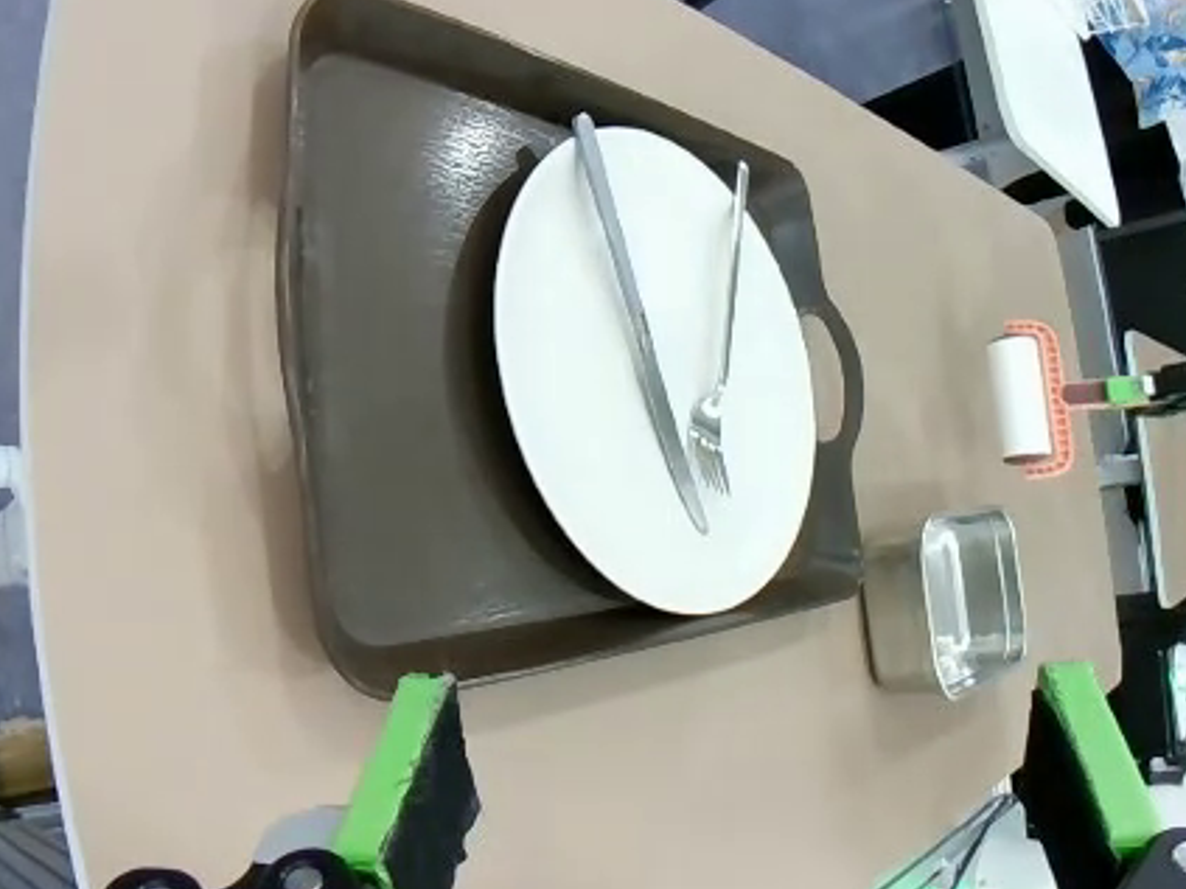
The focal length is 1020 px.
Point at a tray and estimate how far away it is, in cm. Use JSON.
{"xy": [444, 567], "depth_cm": 40.8}
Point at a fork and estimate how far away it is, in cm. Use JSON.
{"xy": [707, 419], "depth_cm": 55.2}
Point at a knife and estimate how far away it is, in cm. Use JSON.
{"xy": [643, 354], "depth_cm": 50.8}
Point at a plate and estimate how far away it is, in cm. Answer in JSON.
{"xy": [576, 405], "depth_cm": 46.7}
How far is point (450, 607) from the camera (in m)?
0.406
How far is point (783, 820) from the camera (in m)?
0.567
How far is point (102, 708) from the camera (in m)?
0.277
